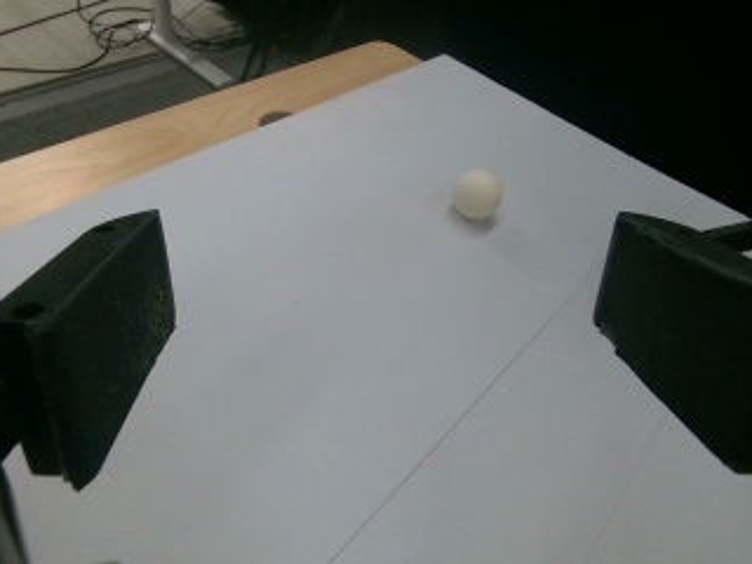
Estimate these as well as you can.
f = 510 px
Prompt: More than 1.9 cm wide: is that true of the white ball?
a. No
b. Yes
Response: b

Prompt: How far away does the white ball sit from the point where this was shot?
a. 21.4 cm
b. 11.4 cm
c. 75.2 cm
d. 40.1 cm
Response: d

